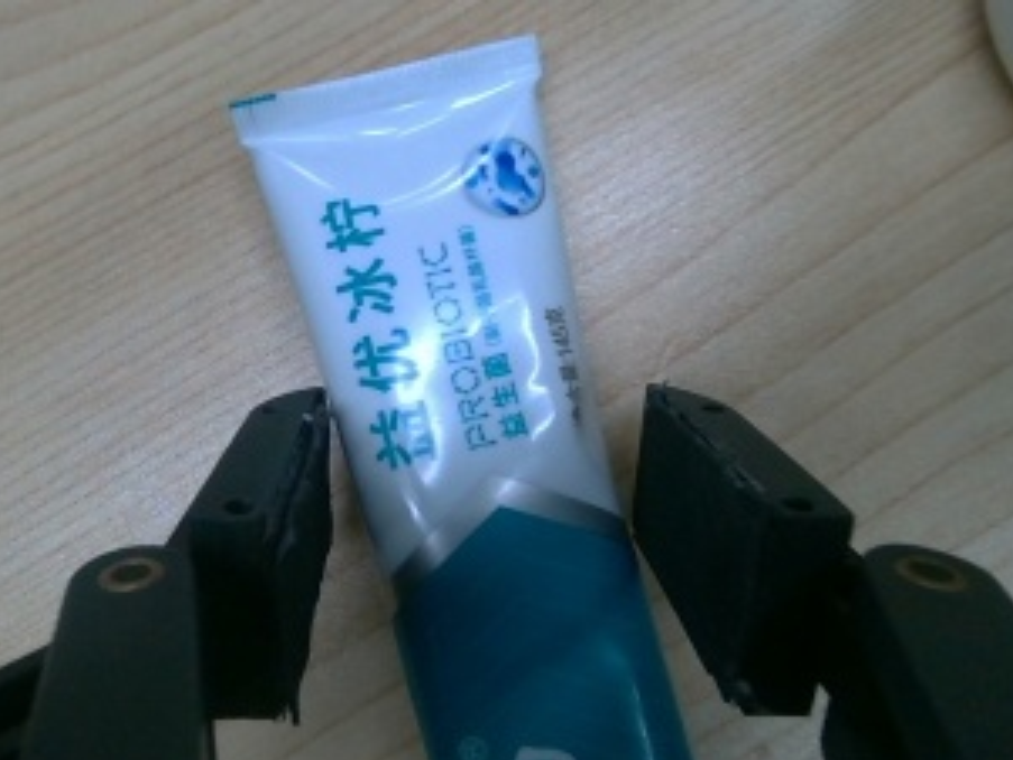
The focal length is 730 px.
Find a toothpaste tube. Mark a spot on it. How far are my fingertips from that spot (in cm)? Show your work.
Where the fingertips would meet: pixel (473, 452), depth ≈ 11.4 cm
Toothpaste tube: pixel (398, 153), depth ≈ 10.1 cm
Forward = object depth - fingertip depth = 10.1 - 11.4 = -1.3 cm
Right of the fingertips ≈ -1.1 cm
Down from the fingertips ≈ -4.2 cm
Straight-line distance = sqrt(forward^2 + right^2 + down^2) = sqrt((-1.3)^2 + (-1.1)^2 + (-4.2)^2) = 4.5 cm
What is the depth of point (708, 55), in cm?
11.1
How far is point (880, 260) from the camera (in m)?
0.11
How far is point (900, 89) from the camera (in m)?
0.11
